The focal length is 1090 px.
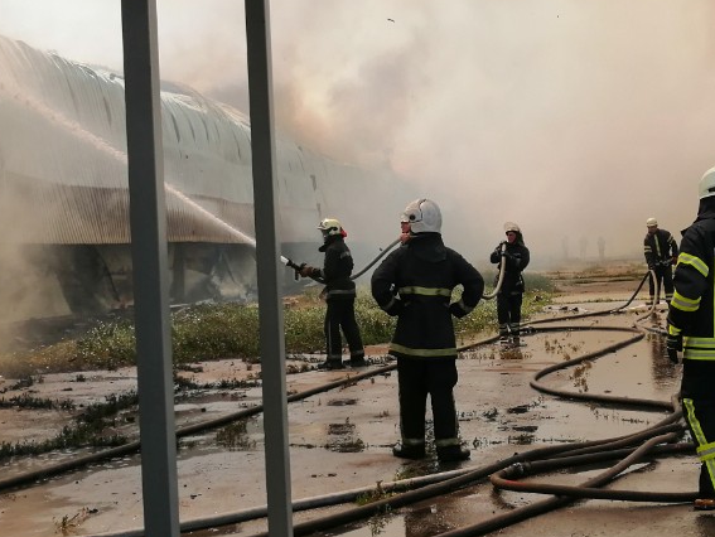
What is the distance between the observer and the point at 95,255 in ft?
74.8

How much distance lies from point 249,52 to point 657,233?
612 inches

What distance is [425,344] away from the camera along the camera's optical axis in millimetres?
7491

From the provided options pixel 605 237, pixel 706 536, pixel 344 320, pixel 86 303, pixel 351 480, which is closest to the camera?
pixel 706 536

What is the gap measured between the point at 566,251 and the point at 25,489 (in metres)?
62.1

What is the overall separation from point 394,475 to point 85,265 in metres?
16.5

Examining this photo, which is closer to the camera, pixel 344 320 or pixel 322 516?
pixel 322 516

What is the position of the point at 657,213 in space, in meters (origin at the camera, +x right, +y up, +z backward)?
(13.85, 2.53, -49.32)

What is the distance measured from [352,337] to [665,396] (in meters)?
5.07

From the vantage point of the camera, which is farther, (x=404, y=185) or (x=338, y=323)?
(x=404, y=185)

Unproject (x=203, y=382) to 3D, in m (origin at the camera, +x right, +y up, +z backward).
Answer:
(-1.82, -1.36, -13.11)

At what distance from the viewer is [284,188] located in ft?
128

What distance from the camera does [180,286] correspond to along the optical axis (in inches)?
1076

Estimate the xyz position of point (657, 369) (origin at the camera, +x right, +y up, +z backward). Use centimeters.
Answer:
(333, -112, -1187)

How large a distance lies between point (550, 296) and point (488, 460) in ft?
70.5

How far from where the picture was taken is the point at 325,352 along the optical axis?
15.9 meters

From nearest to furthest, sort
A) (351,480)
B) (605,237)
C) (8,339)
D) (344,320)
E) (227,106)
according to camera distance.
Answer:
(351,480), (344,320), (8,339), (227,106), (605,237)

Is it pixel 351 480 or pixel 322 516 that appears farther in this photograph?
pixel 351 480

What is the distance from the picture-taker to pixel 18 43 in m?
22.7

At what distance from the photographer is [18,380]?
13.9 m

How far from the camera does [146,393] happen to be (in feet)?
9.60

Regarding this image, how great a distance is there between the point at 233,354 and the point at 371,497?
1043 centimetres

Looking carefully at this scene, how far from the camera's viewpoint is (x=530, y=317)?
816 inches
